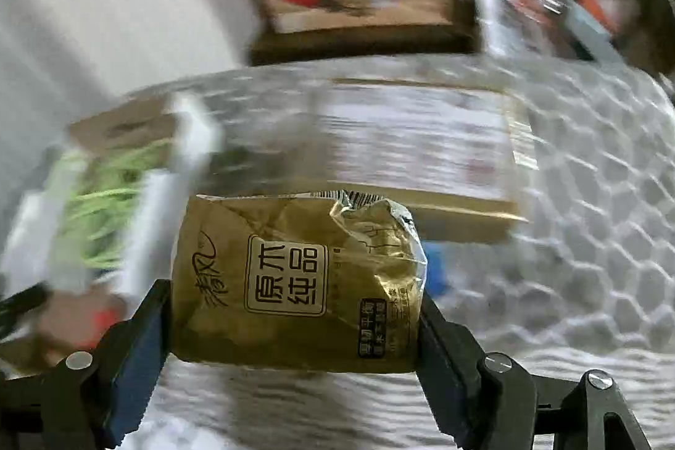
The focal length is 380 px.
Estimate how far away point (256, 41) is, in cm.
73.2
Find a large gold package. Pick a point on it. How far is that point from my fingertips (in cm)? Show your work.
Where the fingertips would meet: pixel (290, 290), depth ≈ 12.9 cm
Large gold package: pixel (278, 281), depth ≈ 9.5 cm
Ahead = object depth - fingertip depth = 9.5 - 12.9 = -3.4 cm
Right of the fingertips ≈ -0.3 cm
Down from the fingertips ≈ -1.2 cm
Distance = sqrt(ahead^2 + right^2 + down^2) = sqrt((-3.4)^2 + (-0.3)^2 + (-1.2)^2) = 3.6 cm
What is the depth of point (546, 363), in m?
0.163
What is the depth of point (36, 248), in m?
0.318
